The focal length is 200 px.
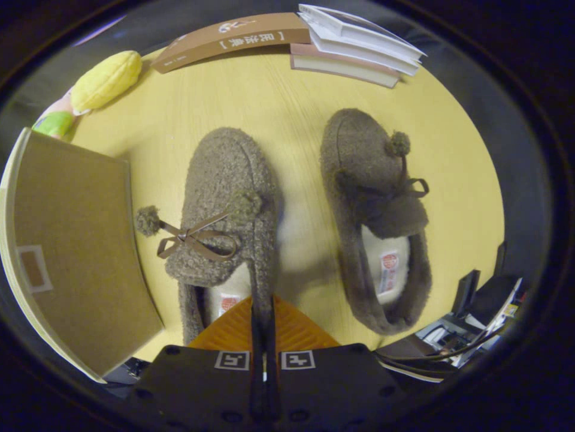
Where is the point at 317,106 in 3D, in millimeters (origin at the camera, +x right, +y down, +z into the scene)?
(41, -155, 206)

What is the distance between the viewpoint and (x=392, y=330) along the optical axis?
12.1cm

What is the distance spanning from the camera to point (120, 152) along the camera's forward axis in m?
0.188

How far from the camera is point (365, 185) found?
0.438 feet

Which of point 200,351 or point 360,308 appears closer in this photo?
point 200,351

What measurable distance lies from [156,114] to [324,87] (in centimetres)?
23.7

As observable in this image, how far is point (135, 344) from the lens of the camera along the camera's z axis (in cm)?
11.7

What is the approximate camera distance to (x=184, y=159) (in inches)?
7.57

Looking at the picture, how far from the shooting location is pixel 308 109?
0.205 metres

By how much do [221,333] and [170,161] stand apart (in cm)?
20.8

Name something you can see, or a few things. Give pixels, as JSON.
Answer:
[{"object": "box", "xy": [76, 252]}]

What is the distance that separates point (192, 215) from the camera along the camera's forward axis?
12.9cm

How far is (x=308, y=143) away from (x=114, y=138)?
0.291m

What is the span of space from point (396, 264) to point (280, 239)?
0.116 meters

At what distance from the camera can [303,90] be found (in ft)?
0.681

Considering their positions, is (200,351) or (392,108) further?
(392,108)

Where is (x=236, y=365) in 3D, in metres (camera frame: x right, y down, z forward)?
(-0.018, 0.066, 0.053)

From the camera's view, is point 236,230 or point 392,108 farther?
point 392,108
